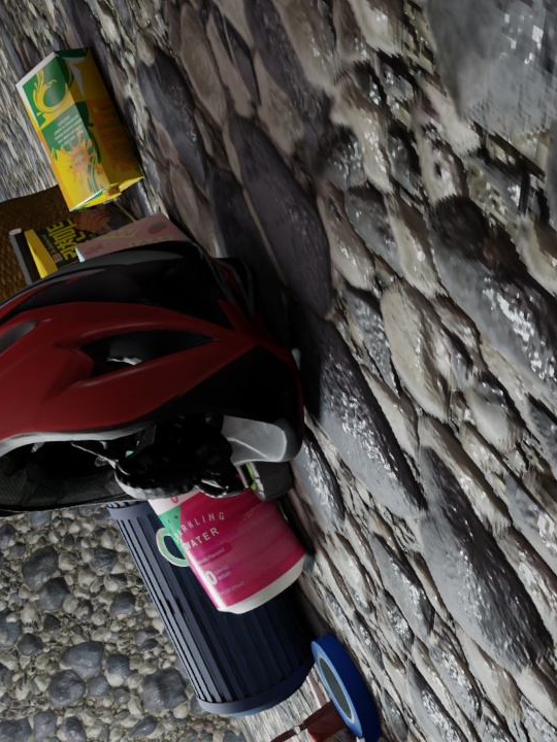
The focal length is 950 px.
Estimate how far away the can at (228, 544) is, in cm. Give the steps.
Opposite edges: (159, 551), (306, 552)
Real span: about 12.2 cm
Span in the image = sqrt((306 - 159)^2 + (552 - 551)^2) = 147 px
Depth = focal length * real span / span in the image = 950 * 12.2 / 147 = 78.8 cm
